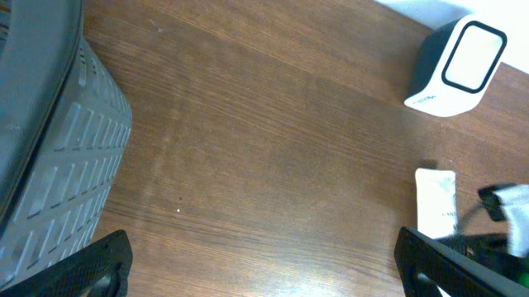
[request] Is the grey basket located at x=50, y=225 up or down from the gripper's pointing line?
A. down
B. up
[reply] A
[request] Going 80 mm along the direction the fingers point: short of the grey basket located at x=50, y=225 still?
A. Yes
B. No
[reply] B
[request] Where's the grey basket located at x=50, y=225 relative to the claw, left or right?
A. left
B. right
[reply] A
